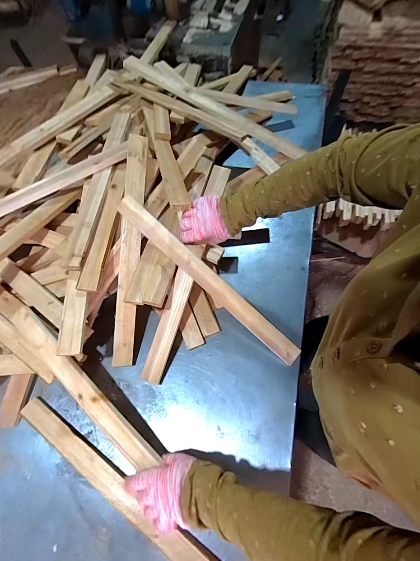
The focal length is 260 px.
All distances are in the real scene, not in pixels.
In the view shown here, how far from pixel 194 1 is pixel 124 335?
4.714ft

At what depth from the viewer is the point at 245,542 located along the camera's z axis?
0.321 metres

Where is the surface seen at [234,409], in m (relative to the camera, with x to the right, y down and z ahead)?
(0.050, 0.261, 0.527)

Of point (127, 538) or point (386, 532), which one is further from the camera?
point (127, 538)

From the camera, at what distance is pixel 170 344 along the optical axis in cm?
55.4

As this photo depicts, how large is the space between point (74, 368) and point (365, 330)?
19.06 inches

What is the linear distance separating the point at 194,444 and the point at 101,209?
52.3cm

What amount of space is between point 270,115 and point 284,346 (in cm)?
79.9

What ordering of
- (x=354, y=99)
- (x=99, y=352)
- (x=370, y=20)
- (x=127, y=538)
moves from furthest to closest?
(x=354, y=99) > (x=370, y=20) > (x=99, y=352) > (x=127, y=538)

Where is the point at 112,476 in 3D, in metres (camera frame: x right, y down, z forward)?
(-0.176, 0.352, 0.469)

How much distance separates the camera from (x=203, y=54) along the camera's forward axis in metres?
1.027

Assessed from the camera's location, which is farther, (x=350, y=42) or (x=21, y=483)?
(x=350, y=42)

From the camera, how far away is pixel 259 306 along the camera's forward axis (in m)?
0.610

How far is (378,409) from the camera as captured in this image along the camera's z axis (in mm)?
213

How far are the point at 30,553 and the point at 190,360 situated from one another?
0.409 metres

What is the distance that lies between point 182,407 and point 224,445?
0.107m

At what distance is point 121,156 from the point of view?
2.057ft

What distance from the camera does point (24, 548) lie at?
0.443 meters

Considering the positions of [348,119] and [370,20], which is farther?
[348,119]

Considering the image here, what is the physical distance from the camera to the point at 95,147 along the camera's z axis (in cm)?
74.2

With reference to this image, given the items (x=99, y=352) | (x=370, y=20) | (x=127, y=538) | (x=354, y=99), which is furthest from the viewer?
(x=354, y=99)

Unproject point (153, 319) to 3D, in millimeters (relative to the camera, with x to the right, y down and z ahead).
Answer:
(-134, 91, 614)

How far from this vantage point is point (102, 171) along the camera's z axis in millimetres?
625
